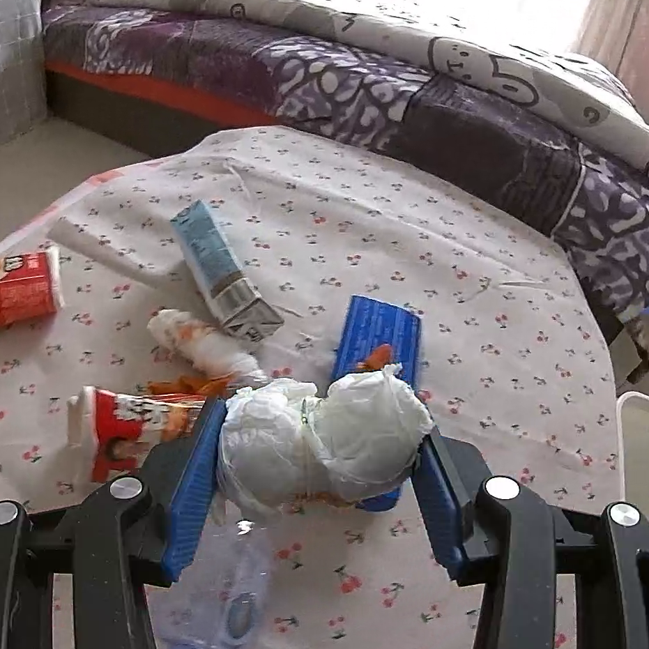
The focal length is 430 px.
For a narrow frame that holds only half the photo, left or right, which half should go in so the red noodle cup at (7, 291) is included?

left

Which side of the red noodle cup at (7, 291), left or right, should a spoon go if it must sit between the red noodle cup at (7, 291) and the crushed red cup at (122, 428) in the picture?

right

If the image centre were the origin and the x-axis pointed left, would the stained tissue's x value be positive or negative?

positive

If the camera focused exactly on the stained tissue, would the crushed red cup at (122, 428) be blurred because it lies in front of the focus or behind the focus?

in front of the focus

